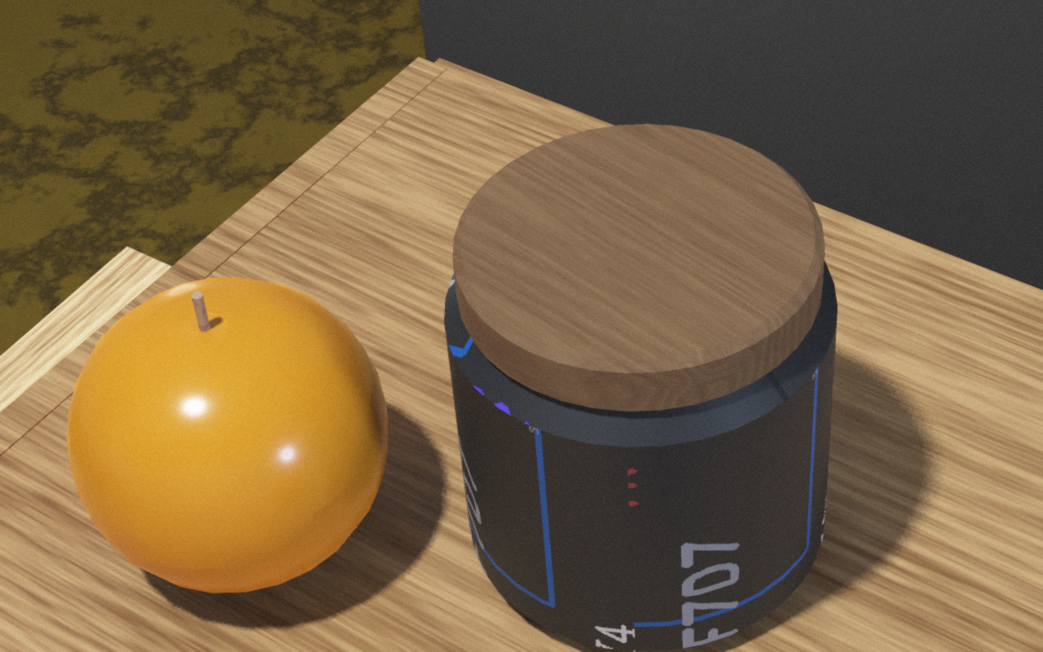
Operator: How far away does the jar at (643, 384) sit from the point where this was shot? Round it.
Robot: 16 inches
Operator: How far away does the point at (452, 54) sit from the point where this was shot? Round it.
Robot: 63 inches
Operator: How far away does the point at (297, 515) sit from the point where this was shot? Round it.
Robot: 18 inches
Operator: How far away does the point at (644, 460) sit from the point where this was shot? Round it.
Robot: 17 inches
Operator: How far away does the point at (376, 209) sit from the point where this was shot? Round it.
Robot: 23 inches
Operator: How far away does the point at (528, 500) sit from the point where this was shot? Round it.
Robot: 17 inches
Operator: Tell me how far into the scene the point at (492, 112) sits, measured from the camera. Round it.
Robot: 25 inches
